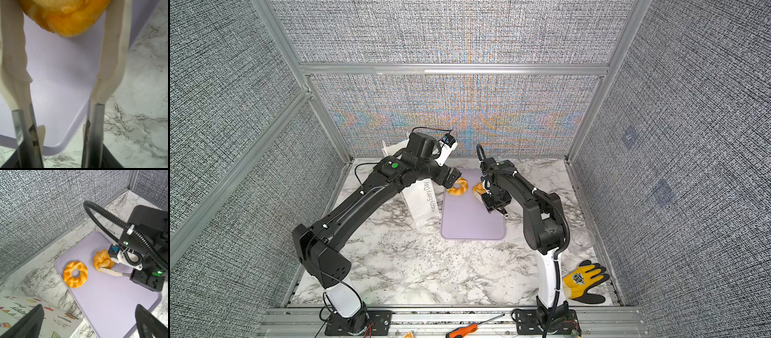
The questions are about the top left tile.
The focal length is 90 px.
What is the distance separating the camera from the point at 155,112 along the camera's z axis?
20.0cm

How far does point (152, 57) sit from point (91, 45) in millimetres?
89

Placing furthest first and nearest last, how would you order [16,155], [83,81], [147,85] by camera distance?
[147,85]
[83,81]
[16,155]

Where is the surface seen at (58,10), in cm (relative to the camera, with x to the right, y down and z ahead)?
(-1.8, -4.7, 6.0)

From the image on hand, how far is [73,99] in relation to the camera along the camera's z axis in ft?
0.47

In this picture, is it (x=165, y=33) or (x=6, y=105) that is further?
(x=165, y=33)

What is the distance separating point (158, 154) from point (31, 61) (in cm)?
33.0

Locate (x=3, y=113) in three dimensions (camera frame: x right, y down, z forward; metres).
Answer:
(-0.125, 0.043, 0.124)

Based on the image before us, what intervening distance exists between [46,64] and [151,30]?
13.4 cm

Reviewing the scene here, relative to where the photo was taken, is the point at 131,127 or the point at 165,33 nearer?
the point at 165,33

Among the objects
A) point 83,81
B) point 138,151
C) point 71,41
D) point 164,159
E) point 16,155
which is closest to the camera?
point 16,155

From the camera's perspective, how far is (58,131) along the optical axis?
0.17 meters

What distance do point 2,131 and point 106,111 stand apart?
18.3 cm

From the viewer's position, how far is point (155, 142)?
241 mm

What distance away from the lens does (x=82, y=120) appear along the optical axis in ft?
0.53

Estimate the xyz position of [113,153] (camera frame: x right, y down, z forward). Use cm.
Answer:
(6.2, 14.4, 23.3)

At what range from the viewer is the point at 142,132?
0.716 feet

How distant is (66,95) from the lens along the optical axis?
0.14 metres

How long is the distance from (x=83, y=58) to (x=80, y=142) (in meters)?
0.16

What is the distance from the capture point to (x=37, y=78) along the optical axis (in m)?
0.12

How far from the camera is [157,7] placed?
125 mm

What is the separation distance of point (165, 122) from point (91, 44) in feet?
0.67

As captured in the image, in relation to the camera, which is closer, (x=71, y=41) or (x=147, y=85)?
(x=71, y=41)
